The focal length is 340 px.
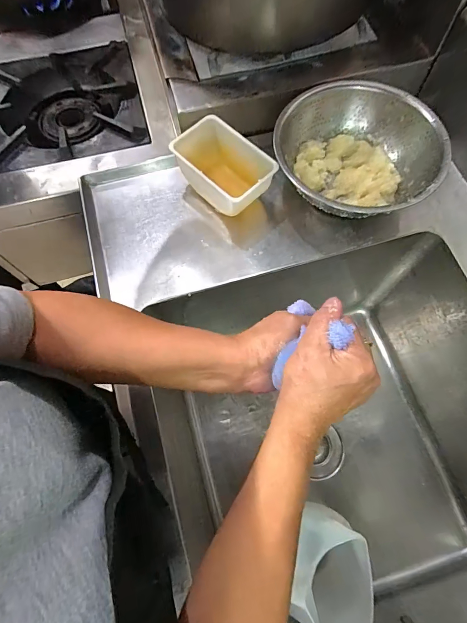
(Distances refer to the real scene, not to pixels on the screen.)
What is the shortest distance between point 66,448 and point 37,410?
2.7cm

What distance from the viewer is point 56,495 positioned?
180 mm

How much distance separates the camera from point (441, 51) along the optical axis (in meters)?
0.519

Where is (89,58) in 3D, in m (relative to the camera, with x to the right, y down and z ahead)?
(-0.316, -0.553, 0.740)

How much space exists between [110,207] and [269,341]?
1.205ft

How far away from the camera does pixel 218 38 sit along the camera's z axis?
0.596 meters

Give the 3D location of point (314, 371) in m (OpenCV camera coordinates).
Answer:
(0.064, 0.047, 0.266)

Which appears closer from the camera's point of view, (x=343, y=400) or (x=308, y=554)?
(x=343, y=400)

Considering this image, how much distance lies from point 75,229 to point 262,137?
0.388m

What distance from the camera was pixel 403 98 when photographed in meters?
0.502

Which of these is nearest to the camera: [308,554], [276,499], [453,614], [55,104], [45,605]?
[45,605]

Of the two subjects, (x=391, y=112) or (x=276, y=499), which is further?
(x=391, y=112)

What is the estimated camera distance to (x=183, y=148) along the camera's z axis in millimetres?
504

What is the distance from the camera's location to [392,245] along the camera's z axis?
51.5 centimetres

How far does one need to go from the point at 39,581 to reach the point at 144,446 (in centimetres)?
24.9

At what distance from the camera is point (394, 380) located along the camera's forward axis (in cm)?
72.8

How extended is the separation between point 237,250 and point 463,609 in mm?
611

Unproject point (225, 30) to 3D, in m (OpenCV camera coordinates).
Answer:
(-0.014, -0.477, 0.574)

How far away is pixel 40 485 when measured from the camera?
174 millimetres

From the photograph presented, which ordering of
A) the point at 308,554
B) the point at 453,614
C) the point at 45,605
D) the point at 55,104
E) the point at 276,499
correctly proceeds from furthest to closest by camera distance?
the point at 55,104, the point at 453,614, the point at 308,554, the point at 276,499, the point at 45,605

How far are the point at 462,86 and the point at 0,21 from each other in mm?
994

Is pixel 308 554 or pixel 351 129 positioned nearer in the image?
pixel 308 554

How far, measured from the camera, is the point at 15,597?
149mm
